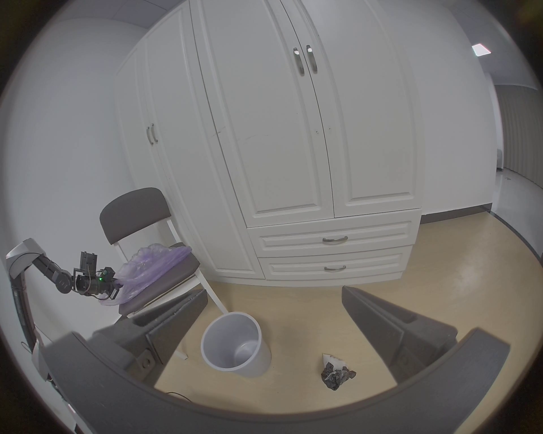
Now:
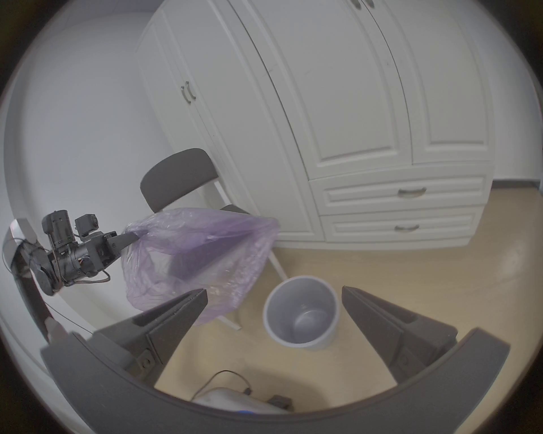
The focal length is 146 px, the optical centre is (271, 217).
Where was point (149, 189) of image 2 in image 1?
[108, 221]
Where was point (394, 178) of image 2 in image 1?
[318, 229]
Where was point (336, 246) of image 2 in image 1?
[276, 283]
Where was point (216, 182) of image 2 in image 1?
[169, 221]
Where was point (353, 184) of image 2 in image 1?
[283, 233]
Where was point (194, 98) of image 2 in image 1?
[156, 141]
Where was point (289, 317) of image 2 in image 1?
[229, 349]
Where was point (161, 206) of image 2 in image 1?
[118, 239]
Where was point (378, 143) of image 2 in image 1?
[302, 201]
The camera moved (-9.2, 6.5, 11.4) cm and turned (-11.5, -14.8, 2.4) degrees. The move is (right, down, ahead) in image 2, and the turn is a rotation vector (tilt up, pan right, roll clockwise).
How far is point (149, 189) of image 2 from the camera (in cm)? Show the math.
Match in image 1: (108, 221)
Lens distortion: too large to triangulate
Depth by eye ≈ 57.3 cm
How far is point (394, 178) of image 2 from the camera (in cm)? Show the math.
Match in image 1: (318, 229)
Lens distortion: too large to triangulate
Depth by eye ≈ 41.8 cm
